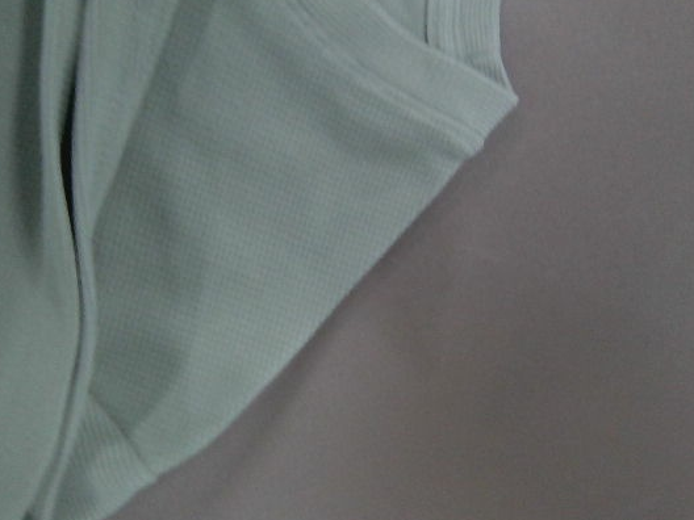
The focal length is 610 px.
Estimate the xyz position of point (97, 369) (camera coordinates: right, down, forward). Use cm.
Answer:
(-7.8, 3.4, 19.2)

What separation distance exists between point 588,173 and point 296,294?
117 millimetres

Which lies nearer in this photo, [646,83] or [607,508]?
[646,83]

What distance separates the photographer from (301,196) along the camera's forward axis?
20.0cm

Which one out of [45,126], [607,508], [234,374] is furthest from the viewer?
[607,508]

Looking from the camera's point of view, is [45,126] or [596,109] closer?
[45,126]

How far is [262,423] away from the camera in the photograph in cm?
20.7

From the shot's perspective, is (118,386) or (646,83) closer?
(118,386)

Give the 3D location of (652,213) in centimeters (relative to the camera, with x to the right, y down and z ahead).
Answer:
(12.0, -1.8, 23.3)

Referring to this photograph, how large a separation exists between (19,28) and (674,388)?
0.878 feet

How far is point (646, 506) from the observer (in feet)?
0.820

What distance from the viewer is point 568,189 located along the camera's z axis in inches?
8.76

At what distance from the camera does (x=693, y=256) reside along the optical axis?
240 millimetres

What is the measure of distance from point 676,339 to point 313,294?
0.500 ft

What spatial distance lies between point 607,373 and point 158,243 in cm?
17.6

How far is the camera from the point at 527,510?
0.775 ft

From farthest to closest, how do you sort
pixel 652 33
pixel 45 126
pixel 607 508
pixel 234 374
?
pixel 607 508
pixel 652 33
pixel 234 374
pixel 45 126

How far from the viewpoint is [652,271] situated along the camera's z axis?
237mm

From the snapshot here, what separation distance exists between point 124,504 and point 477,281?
141mm

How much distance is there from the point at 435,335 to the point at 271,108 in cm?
9.6

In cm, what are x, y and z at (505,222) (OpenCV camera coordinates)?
(5.7, -1.4, 21.8)

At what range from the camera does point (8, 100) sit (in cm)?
17.9

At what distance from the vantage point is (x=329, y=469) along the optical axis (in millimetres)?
214
